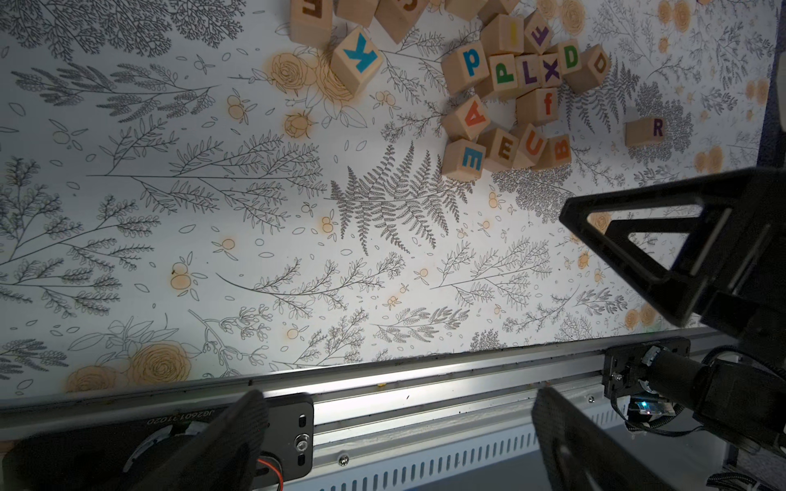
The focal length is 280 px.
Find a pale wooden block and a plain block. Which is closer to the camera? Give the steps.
Pale wooden block: at (462, 162), depth ~ 25.9 cm
Plain block: at (585, 79), depth ~ 31.4 cm
Compare the depths: 25.9 < 31.4
Closer to the camera: pale wooden block
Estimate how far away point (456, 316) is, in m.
0.308
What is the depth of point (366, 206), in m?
0.261
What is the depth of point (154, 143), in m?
0.201
